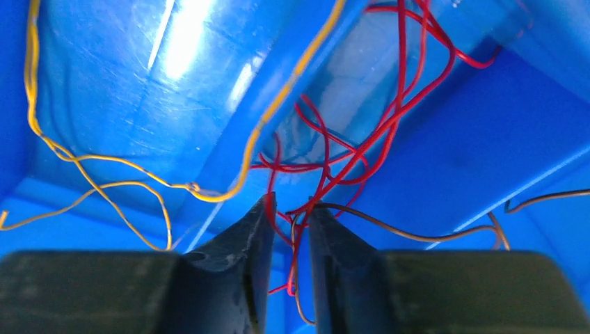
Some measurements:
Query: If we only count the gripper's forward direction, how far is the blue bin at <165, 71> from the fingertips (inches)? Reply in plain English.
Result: Along the tool axis, the blue bin at <165, 71> sits beyond the tool tip by 1in.
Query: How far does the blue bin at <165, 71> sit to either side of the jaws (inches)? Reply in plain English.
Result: The left/right displacement of the blue bin at <165, 71> relative to the tool tip is 2in left.
